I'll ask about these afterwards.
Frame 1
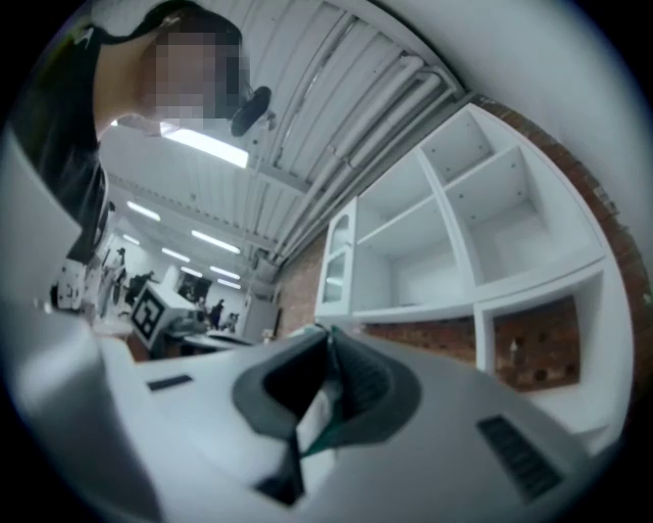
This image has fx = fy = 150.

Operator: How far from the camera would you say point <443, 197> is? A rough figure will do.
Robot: About 37 cm from the camera.
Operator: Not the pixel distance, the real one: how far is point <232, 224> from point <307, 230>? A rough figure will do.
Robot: It comes to 206 cm.
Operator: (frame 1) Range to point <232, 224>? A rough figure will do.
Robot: About 307 cm from the camera.
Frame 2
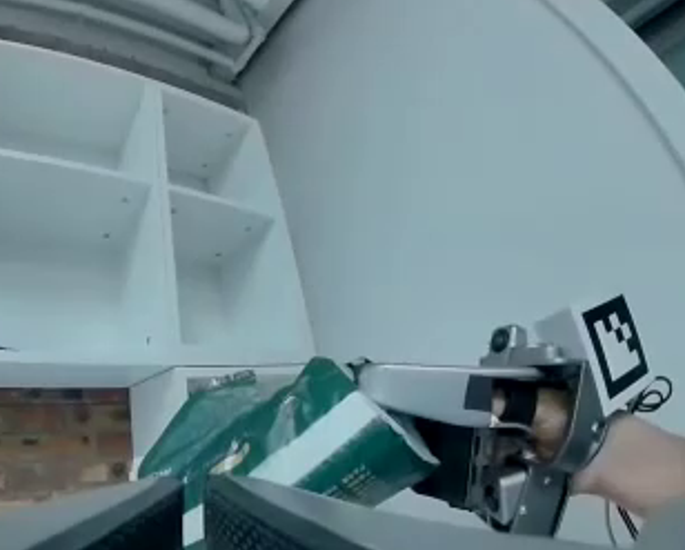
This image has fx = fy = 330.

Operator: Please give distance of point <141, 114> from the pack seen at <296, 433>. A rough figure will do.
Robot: ~76 cm
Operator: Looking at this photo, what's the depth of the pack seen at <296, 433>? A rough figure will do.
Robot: The pack seen at <296, 433> sits about 16 cm away.
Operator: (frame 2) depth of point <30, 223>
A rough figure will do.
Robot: I'd estimate 44 cm.
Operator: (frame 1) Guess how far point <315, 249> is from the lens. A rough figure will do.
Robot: About 218 cm from the camera.
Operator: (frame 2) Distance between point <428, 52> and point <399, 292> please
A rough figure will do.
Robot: Roughly 70 cm in a straight line.
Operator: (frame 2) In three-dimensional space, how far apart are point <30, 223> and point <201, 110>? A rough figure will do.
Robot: Straight line: 48 cm.
